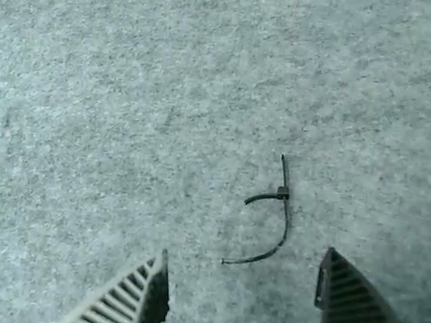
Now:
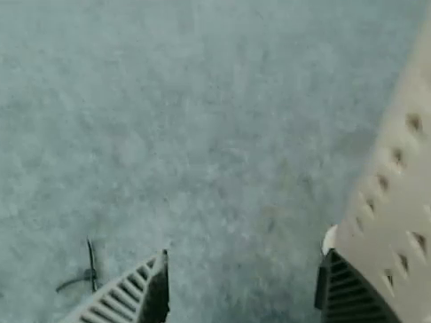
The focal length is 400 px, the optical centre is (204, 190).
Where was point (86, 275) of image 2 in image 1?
[279, 192]
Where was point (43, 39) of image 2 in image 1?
out of view
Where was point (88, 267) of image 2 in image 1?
[281, 185]
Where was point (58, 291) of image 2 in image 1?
[246, 203]
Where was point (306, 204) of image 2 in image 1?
out of view
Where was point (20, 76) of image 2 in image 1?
out of view
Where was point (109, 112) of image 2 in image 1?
[316, 21]
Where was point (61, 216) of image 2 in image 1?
[254, 128]
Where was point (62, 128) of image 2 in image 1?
[262, 34]
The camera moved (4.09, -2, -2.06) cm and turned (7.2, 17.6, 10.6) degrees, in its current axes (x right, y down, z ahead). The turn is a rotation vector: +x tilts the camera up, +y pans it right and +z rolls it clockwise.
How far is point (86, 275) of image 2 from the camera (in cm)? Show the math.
In image 1: (279, 192)
Lens distortion: small
Corrected for the turn = (279, 192) rotated by (-7.2, -17.6, -10.6) degrees = (159, 240)
Shift in x = 159 - 86 = 73 px
Pixels from centre = 159 - 204 = -45 px
Depth = (focal length × move right - pixels from centre × move ahead) / shift = (400 × 4.09 - (-45) × (-2.06)) / 73 = (1636 - 92.7) / 73 = 1543.3 / 73 = 21.1 cm
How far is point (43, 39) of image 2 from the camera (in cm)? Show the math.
In image 1: out of view, so can't triangulate
Depth by eye ≈ 34.3 cm
